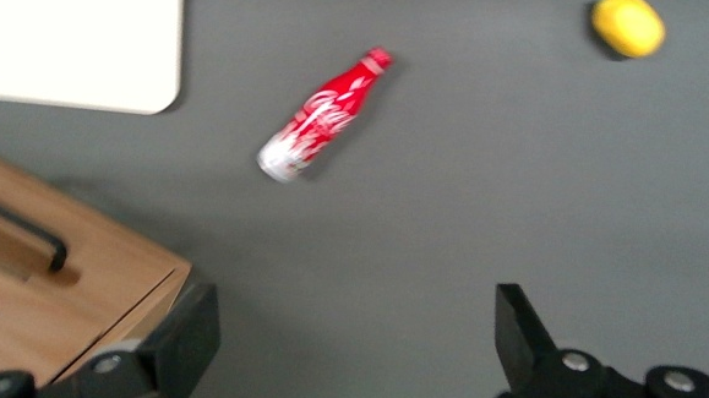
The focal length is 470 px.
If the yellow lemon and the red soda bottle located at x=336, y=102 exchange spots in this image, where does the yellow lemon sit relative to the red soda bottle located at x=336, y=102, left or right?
left
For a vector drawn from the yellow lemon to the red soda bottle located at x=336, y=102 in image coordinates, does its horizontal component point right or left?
left
